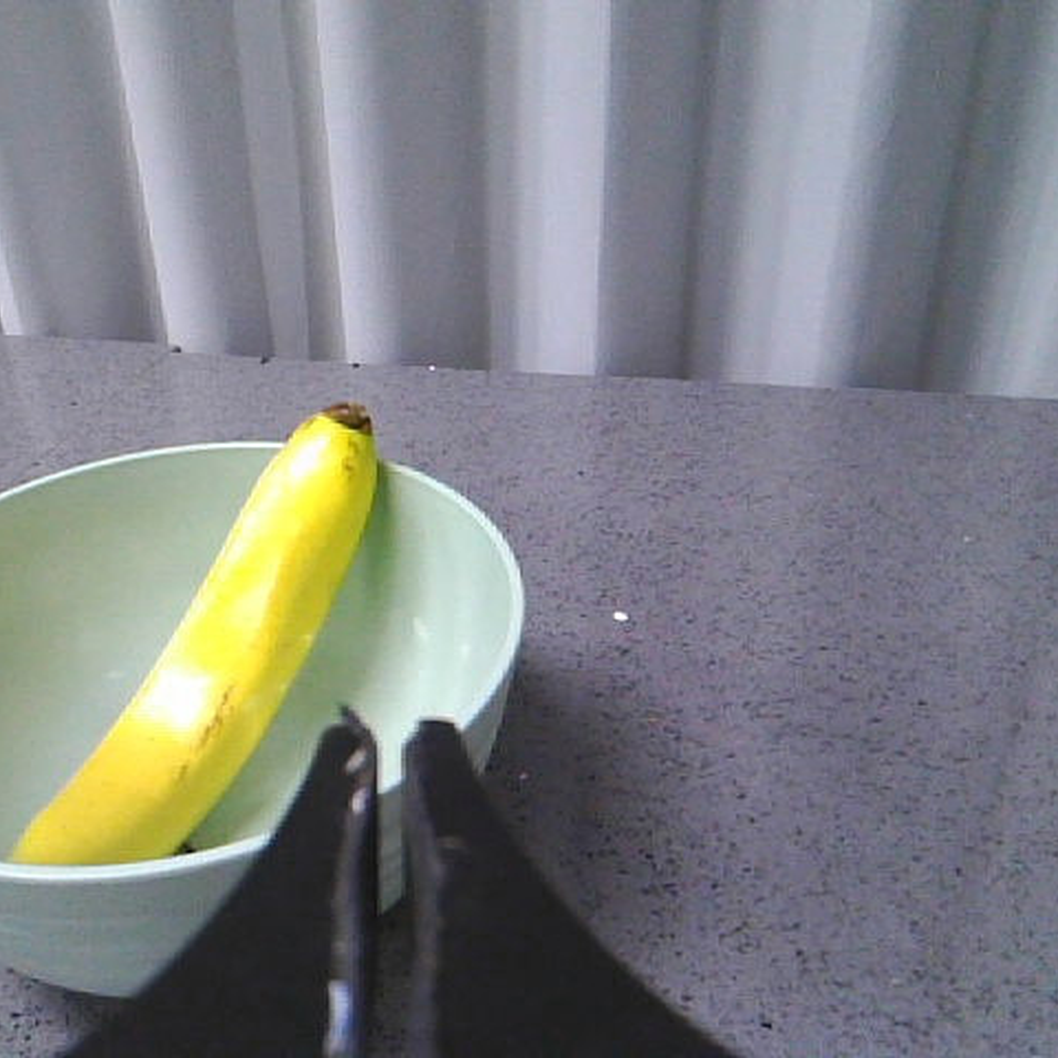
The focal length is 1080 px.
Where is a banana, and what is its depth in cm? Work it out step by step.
Location: (206, 704)
Opposite edges: (176, 626), (283, 696)
Apparent size = √((283 - 176)² + (696 - 626)²) = 128 px
Actual size ≈ 4.1 cm
Distance from the camera = focal length × actual size / apparent size = 1080 × 4.1 / 128 = 34.6 cm
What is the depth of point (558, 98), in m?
0.595
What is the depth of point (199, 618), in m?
0.335
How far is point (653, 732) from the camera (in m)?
0.379
